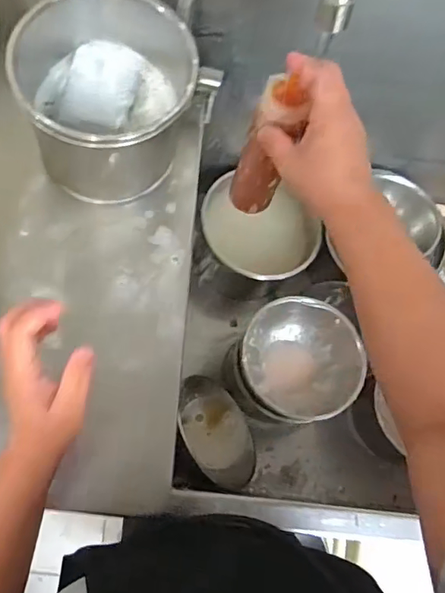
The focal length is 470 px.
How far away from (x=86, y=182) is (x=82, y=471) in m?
0.315

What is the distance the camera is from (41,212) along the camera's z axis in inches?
19.72

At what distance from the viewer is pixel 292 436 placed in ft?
2.591

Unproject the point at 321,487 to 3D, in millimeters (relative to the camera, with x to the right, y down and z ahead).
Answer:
(147, 309, 767)

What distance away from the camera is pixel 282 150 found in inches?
16.11

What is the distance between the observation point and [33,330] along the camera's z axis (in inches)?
12.11

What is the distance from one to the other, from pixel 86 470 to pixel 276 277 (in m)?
0.492

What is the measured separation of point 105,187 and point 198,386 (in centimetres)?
35.4

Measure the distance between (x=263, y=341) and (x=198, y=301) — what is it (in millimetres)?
162

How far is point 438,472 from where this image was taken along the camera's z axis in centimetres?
33.3

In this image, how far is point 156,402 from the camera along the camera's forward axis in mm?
461

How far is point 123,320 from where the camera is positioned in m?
0.481

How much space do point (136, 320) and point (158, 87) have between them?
0.856 feet

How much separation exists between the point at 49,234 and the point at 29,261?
39 mm

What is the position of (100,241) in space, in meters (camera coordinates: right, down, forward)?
(-0.142, -0.059, 0.510)

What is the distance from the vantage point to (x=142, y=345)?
18.77 inches

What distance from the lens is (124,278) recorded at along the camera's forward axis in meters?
0.500

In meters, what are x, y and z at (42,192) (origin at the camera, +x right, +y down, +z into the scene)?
(-0.209, -0.116, 0.511)
